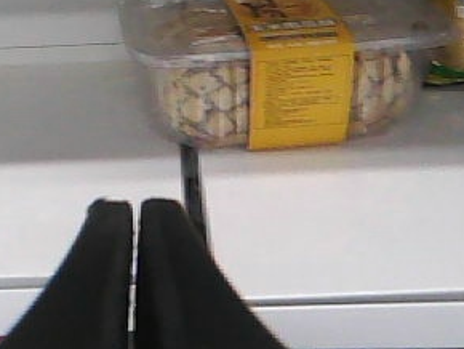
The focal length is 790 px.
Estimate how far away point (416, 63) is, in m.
0.587
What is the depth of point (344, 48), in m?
0.552
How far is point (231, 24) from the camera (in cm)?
59.9
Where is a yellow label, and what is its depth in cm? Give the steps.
Pixel: (300, 40)
Opposite edges: (251, 71), (352, 53)
Span in the image = sqrt((352 - 251)^2 + (71 - 53)^2) = 103 px
Real span: about 7.1 cm
Depth = focal length * real span / span in the image = 790 * 7.1 / 103 = 54.5 cm
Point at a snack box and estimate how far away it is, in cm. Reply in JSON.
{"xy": [189, 44], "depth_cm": 57.5}
